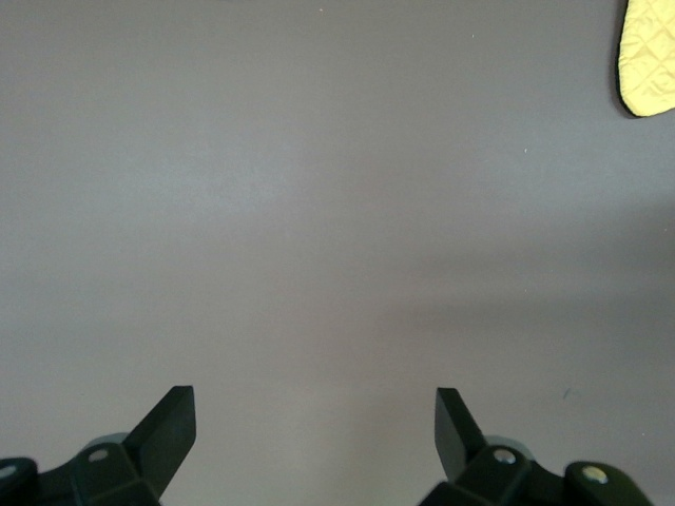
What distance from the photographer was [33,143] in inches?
23.75

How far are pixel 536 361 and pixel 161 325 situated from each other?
580 mm

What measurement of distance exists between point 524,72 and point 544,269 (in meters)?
0.287

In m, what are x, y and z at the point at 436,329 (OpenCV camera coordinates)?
(0.145, 0.109, 0.622)

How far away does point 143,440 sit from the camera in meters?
0.115

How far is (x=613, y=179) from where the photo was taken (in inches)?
23.36

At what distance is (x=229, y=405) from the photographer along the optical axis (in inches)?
25.29

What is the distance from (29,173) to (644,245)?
3.042 ft

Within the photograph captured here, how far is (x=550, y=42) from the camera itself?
574 millimetres

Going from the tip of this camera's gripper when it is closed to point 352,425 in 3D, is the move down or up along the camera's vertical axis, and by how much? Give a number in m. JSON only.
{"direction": "down", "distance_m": 0.202}

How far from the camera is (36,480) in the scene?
3.92 inches

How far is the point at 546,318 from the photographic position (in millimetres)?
618

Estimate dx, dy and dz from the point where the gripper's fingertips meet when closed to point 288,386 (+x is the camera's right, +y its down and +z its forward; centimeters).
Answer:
(-7.1, 13.9, 47.3)

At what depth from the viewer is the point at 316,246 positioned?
61.1 cm

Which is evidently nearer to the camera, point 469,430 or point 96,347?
point 469,430

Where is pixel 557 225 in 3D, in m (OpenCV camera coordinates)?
(0.321, -0.048, 0.602)

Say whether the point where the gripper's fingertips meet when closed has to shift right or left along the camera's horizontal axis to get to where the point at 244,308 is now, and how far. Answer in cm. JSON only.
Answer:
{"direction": "left", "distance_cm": 13.7}

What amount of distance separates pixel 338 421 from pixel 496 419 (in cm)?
24.8

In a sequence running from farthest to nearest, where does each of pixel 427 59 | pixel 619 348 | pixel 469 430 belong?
pixel 619 348 > pixel 427 59 > pixel 469 430

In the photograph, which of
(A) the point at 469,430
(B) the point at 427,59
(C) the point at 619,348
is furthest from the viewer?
(C) the point at 619,348

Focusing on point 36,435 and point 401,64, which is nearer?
point 401,64

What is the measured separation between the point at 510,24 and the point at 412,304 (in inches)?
16.67

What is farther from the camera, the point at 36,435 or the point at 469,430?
the point at 36,435

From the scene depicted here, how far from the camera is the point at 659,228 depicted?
23.62 inches

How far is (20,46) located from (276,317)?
54.1 cm

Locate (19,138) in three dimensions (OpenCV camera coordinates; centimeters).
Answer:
(-47.8, -17.7, 60.3)

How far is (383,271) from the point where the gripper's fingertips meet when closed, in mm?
457
